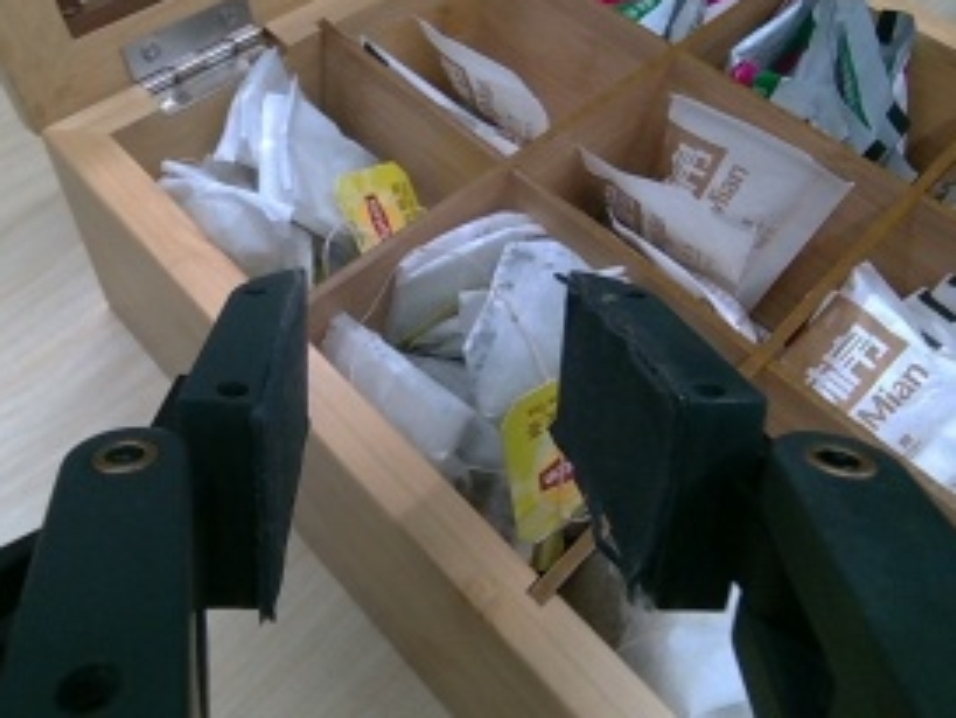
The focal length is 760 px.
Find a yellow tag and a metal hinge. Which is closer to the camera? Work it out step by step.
Yellow tag: pixel (541, 478), depth ≈ 14.2 cm
Metal hinge: pixel (201, 50), depth ≈ 20.3 cm
Comparison: 14.2 < 20.3
Closer to the camera: yellow tag
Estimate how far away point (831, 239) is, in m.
0.201
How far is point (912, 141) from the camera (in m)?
0.236
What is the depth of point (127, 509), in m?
0.062
